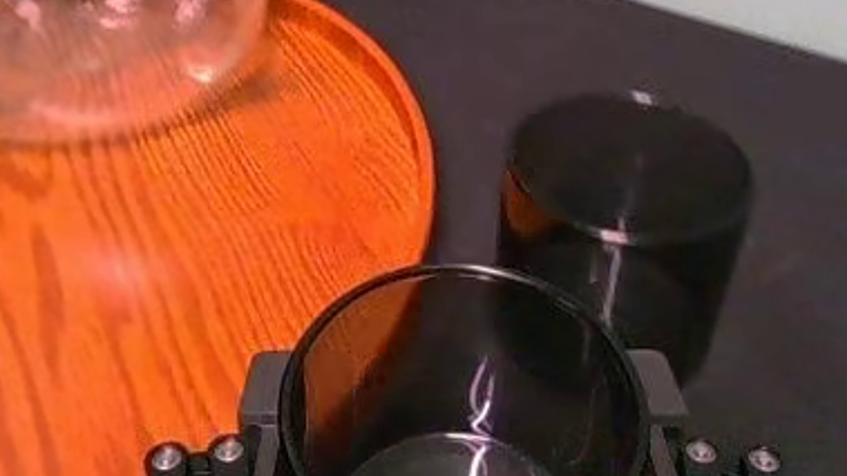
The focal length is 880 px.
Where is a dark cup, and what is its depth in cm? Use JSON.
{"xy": [629, 193], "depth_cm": 26.2}
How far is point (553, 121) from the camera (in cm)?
24.9
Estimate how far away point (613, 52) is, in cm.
38.8
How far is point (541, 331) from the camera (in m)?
0.183
